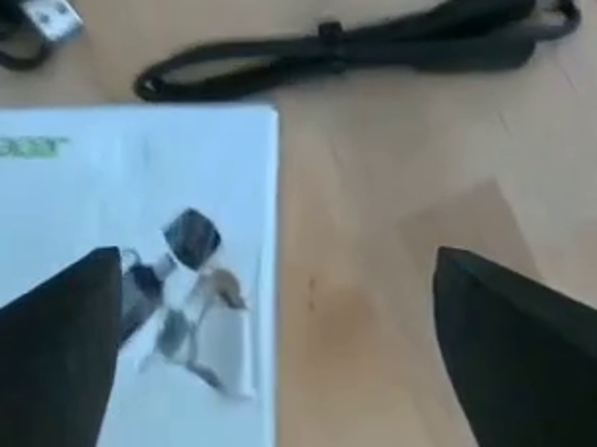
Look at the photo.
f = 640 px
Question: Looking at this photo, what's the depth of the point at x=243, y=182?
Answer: Approx. 166 millimetres.

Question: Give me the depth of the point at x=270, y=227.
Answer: Approx. 168 millimetres.

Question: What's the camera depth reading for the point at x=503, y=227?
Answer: Approx. 177 millimetres.

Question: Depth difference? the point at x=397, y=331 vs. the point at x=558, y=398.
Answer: Approx. 99 millimetres.

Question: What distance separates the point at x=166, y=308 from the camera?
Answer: Approx. 167 millimetres.

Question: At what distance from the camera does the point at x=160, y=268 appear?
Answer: Approx. 165 millimetres.

